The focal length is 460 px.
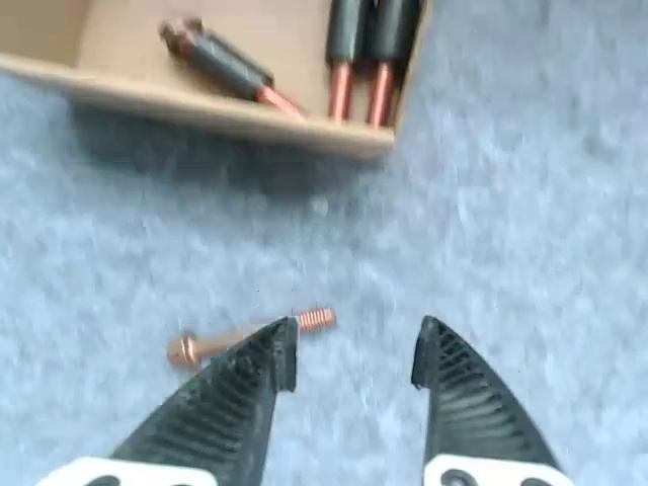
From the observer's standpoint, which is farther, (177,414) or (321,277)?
(321,277)

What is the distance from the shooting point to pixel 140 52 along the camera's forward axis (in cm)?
20.6

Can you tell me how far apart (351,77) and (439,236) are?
78 mm

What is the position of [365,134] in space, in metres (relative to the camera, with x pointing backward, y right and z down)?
(-0.153, 0.010, -0.037)

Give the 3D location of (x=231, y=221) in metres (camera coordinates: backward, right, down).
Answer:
(-0.207, -0.047, -0.010)

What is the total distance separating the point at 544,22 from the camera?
7.88 inches

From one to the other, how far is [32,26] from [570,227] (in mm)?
235

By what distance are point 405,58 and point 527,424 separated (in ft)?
0.489

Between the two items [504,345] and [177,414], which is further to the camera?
[504,345]

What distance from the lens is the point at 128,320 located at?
210 millimetres

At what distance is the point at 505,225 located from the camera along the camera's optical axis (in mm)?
201

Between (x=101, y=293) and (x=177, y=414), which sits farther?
(x=101, y=293)

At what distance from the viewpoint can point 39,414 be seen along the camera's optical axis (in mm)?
215

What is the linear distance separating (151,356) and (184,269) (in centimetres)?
4.3

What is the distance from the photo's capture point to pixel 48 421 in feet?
0.706

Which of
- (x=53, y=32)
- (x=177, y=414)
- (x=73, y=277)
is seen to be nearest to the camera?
(x=177, y=414)

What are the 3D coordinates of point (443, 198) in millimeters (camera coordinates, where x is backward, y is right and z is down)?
(-202, 48, -20)

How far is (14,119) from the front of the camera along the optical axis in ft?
0.690

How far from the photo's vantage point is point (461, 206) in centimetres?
20.2

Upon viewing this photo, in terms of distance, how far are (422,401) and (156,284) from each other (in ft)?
0.433

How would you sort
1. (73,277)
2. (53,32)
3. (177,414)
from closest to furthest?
(177,414)
(53,32)
(73,277)

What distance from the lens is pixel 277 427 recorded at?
21.0 cm

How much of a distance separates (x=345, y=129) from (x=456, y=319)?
0.101 meters
